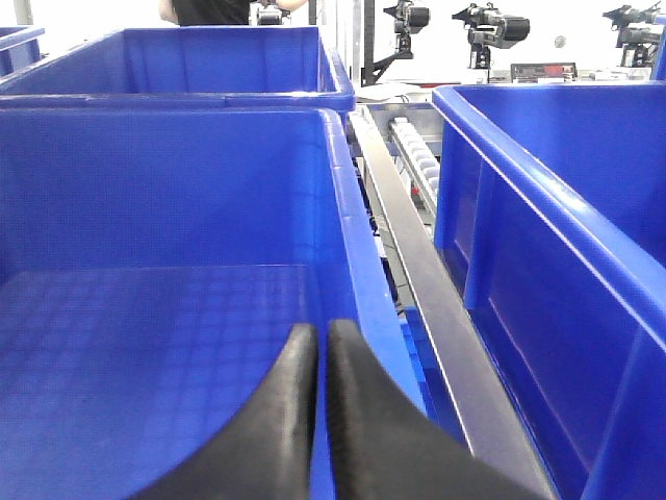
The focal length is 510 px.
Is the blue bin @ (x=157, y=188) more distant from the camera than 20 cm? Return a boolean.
True
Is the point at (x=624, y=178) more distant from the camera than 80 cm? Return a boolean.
False
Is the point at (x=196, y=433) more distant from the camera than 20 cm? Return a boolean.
True
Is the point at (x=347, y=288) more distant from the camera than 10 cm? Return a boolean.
True
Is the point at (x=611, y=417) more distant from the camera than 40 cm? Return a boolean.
False
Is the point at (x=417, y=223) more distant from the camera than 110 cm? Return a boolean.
False
